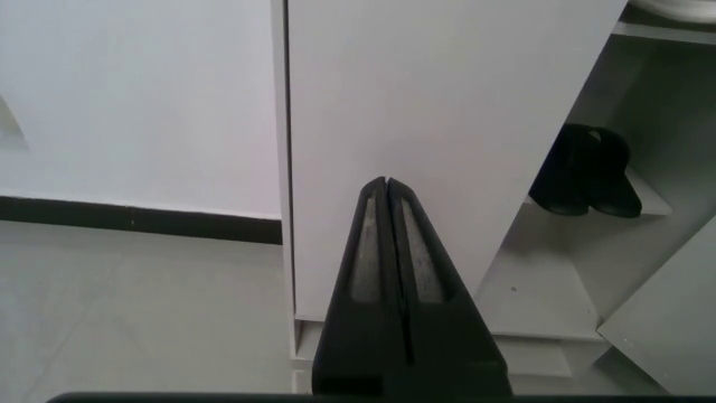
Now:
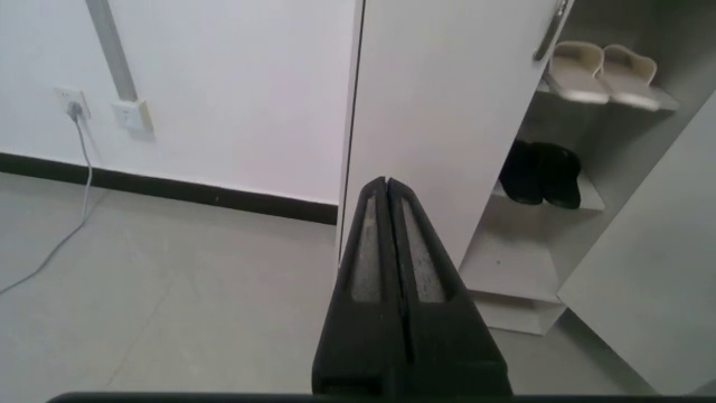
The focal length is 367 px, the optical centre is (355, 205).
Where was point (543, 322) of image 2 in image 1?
[573, 362]
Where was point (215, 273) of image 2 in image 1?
[121, 331]
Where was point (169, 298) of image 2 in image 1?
[46, 378]
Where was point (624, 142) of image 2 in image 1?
[703, 114]
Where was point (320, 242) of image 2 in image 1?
[268, 269]
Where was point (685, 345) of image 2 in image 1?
out of view
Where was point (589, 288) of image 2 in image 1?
[652, 328]
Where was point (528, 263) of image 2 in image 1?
[552, 287]
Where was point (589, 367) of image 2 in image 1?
out of view
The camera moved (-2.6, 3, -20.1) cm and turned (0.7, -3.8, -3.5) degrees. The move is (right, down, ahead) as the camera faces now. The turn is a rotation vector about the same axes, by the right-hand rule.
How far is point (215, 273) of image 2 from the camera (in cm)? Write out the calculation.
In image 1: (121, 331)
Lens distortion: small
Without the rotation = (121, 331) rotated by (-0.7, 3.8, 3.5) degrees = (146, 318)
Shift in x = 146 - 215 = -69 px
Pixels from centre = 146 - 355 = -209 px
Depth = (focal length * move right - pixels from centre * move ahead) / shift = (367 * (-2.6) - (-209) * (-20.1)) / (-69) = (-954.2 - 4200.9) / (-69) = -5155.1 / (-69) = 74.7 cm
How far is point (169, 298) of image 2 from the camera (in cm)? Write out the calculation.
In image 1: (46, 378)
Lens distortion: small
Without the rotation = (46, 378) rotated by (-0.7, 3.8, 3.5) degrees = (75, 357)
Shift in x = 75 - 169 = -94 px
Pixels from centre = 75 - 355 = -280 px
Depth = (focal length * move right - pixels from centre * move ahead) / shift = (367 * (-2.6) - (-280) * (-20.1)) / (-94) = (-954.2 - 5628) / (-94) = -6582.2 / (-94) = 70.0 cm
